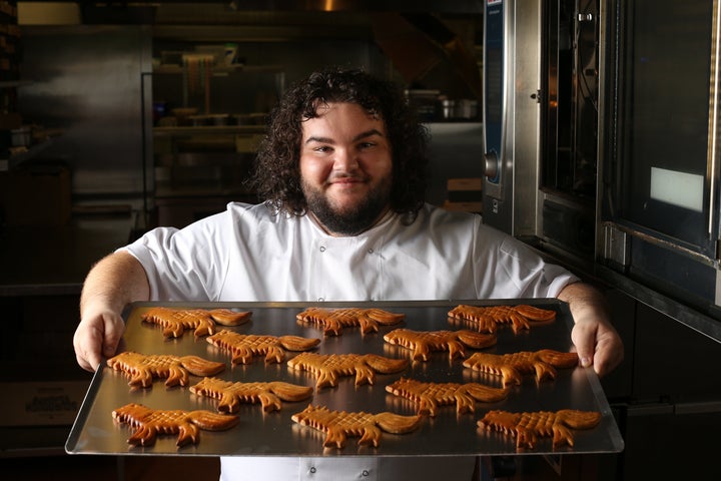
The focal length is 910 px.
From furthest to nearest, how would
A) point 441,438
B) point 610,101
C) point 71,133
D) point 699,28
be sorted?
point 71,133 → point 610,101 → point 699,28 → point 441,438

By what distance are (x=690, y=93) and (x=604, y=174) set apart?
1.33 feet

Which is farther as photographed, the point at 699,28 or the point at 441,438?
the point at 699,28

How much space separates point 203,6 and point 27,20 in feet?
4.38

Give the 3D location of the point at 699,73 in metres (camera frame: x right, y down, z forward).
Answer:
(0.62, -0.31, 1.68)

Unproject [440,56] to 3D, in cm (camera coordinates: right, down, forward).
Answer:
(55, -126, 628)

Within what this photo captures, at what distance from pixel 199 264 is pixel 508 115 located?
3.64ft

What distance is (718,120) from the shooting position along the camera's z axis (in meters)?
1.57

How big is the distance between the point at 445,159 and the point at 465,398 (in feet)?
14.4

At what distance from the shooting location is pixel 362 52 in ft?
24.3

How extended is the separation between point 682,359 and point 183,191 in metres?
4.21

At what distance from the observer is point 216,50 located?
677 cm

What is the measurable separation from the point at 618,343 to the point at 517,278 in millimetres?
573

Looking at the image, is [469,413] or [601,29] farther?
[601,29]

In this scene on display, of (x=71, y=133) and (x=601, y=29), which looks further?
(x=71, y=133)

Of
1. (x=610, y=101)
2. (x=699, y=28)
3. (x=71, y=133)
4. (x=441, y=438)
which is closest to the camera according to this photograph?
(x=441, y=438)

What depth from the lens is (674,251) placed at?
5.90 ft

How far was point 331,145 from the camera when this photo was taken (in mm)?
2111

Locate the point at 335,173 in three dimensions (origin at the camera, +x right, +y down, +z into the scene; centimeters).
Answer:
(-6, -15, 211)

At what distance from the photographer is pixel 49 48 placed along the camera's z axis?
5.86m

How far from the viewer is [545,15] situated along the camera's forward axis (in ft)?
8.74

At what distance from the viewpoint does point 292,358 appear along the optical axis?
1627mm

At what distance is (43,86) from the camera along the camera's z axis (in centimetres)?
586
